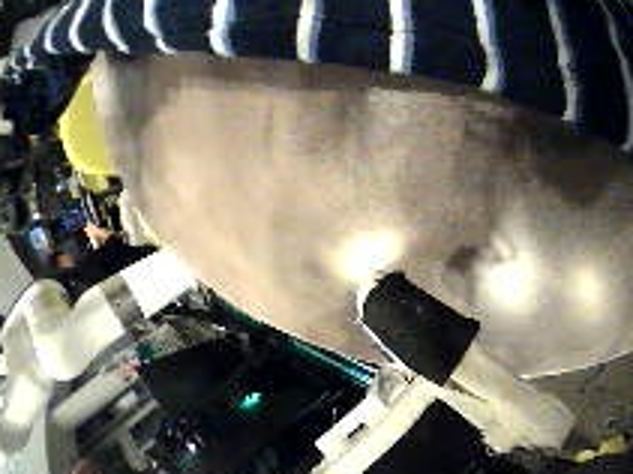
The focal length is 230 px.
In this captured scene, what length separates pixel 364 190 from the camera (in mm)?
100

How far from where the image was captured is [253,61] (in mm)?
100

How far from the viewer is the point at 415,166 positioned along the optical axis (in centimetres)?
8.4

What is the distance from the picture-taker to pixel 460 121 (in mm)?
68

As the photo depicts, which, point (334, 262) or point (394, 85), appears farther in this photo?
point (334, 262)

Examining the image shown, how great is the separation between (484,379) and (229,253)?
206 millimetres

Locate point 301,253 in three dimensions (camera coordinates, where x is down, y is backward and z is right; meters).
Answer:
(0.010, -0.138, -0.009)

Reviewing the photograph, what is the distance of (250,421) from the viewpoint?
0.24 meters

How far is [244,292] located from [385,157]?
16.7 centimetres

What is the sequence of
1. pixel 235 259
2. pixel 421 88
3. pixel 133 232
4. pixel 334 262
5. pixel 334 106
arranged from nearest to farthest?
pixel 421 88, pixel 334 106, pixel 334 262, pixel 235 259, pixel 133 232

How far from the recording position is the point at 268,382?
29.8cm

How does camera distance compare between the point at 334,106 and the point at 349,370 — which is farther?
the point at 349,370

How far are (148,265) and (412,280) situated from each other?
0.41 metres

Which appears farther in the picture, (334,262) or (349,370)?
(349,370)

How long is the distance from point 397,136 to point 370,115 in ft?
0.05

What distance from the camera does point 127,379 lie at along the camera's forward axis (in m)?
3.44

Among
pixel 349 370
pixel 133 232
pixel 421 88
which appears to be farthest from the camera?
pixel 133 232

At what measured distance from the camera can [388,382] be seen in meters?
0.21

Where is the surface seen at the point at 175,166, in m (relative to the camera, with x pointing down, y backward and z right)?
(-0.065, -0.180, -0.127)

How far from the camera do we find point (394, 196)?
93 millimetres

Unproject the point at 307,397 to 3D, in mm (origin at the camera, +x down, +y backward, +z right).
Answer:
(232, -282, -12)

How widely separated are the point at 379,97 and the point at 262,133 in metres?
0.07

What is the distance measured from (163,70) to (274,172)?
0.489ft
